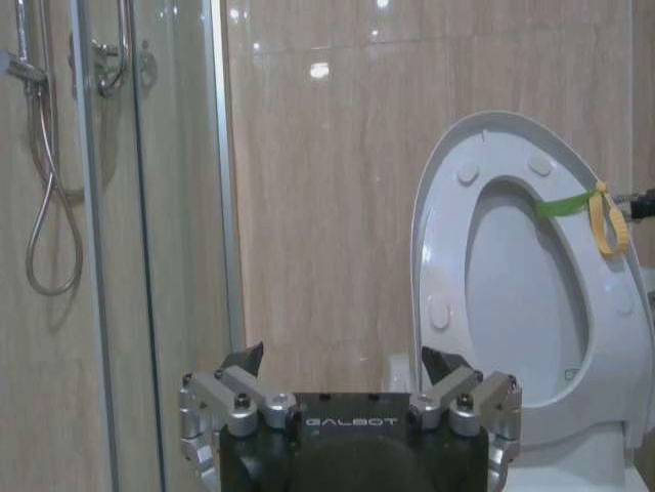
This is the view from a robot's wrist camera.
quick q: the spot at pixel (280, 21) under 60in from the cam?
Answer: Yes.
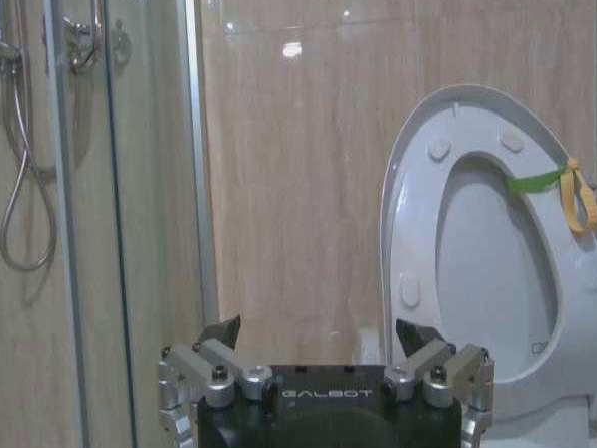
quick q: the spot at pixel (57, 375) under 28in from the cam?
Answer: No.
